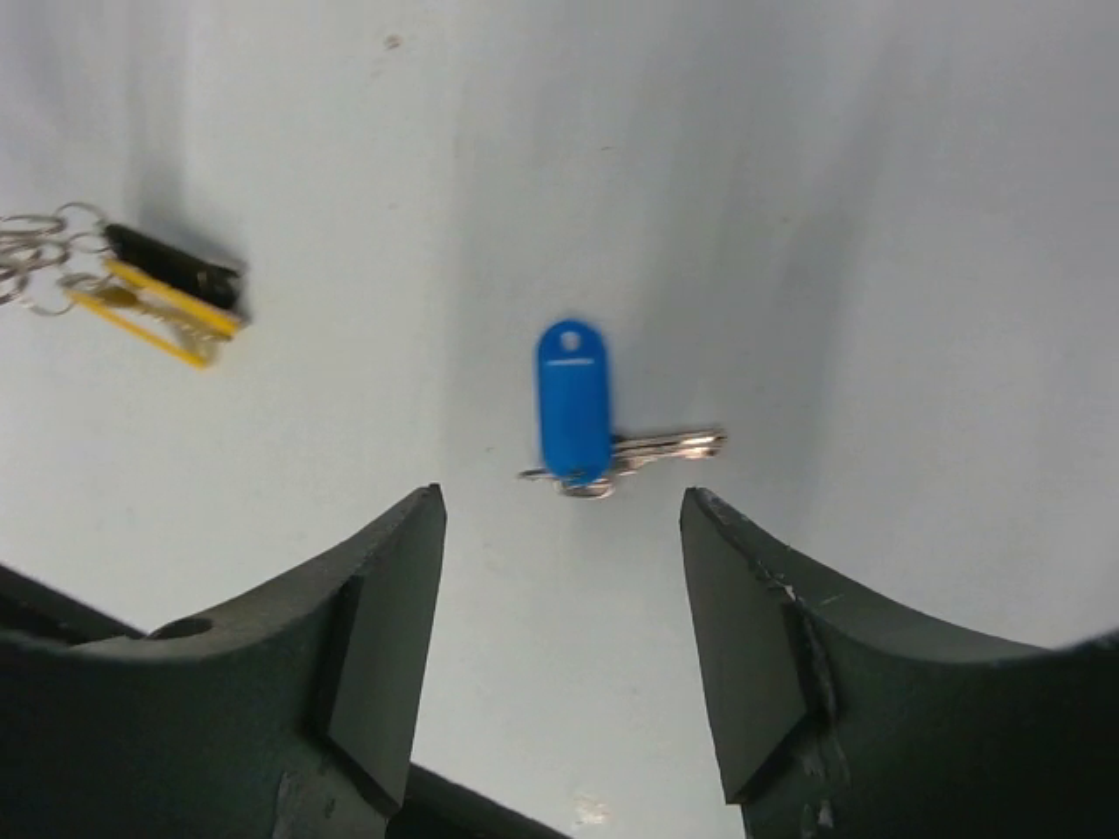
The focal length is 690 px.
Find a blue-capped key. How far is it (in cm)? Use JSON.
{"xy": [572, 367], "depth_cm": 20.2}
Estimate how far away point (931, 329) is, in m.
0.172
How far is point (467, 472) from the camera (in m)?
0.228
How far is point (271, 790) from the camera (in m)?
0.066
